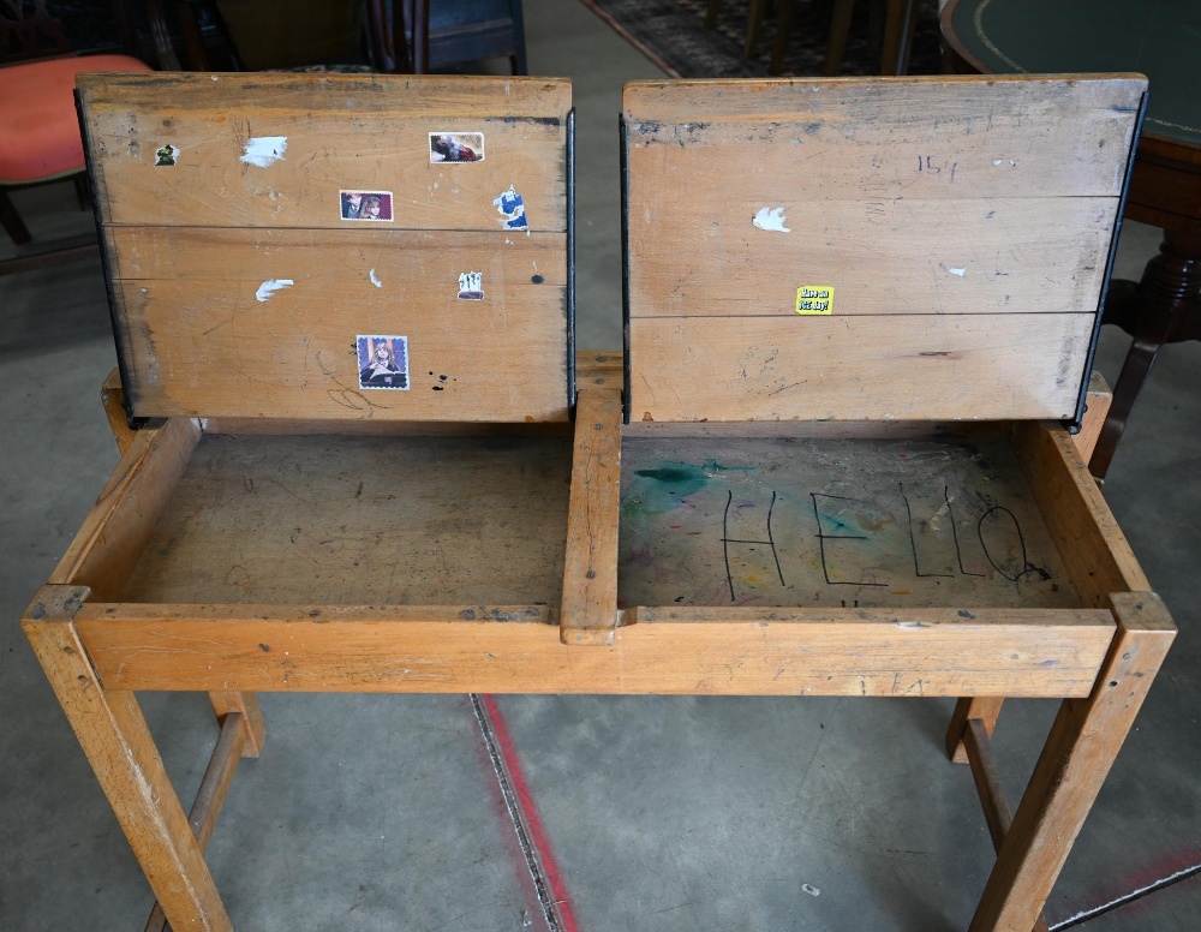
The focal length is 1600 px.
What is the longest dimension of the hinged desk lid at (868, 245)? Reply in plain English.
It's about 0.51 m long.
